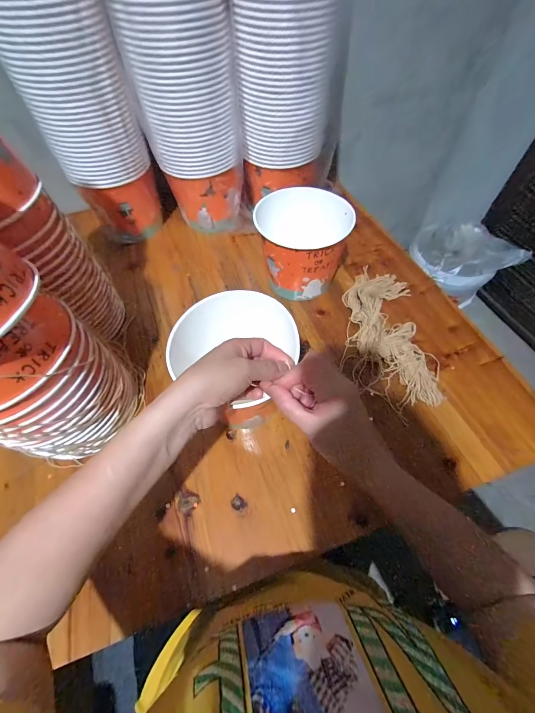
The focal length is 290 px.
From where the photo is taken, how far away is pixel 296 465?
0.406 metres

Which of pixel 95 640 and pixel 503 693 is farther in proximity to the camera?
pixel 95 640

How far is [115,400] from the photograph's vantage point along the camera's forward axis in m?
0.413

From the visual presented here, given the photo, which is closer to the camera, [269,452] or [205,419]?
[205,419]

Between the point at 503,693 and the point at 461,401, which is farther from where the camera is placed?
the point at 461,401

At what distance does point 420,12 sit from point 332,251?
0.782 meters

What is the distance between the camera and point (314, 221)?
482mm

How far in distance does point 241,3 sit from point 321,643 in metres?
0.759

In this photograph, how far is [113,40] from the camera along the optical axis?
1.437 feet

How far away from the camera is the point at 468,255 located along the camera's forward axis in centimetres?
98.4

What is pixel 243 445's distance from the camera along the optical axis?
42.6 centimetres

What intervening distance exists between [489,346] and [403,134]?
871 mm

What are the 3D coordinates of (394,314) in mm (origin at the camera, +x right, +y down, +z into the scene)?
(235, -77, 540)

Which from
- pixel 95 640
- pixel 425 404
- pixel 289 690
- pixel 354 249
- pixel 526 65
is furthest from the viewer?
pixel 526 65

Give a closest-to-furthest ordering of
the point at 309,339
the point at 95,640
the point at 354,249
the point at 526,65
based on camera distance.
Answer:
the point at 95,640, the point at 309,339, the point at 354,249, the point at 526,65

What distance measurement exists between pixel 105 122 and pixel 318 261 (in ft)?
1.413

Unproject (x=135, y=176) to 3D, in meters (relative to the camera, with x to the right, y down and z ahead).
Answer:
(-0.264, -0.361, 0.584)

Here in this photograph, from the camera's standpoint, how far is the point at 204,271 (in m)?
0.619

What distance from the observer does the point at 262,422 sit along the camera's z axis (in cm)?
43.9

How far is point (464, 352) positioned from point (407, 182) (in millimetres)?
901

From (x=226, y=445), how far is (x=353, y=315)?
1.016 ft

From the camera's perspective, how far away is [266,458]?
1.362 feet

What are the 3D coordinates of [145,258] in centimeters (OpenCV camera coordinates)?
(-27.2, -21.9, 65.1)
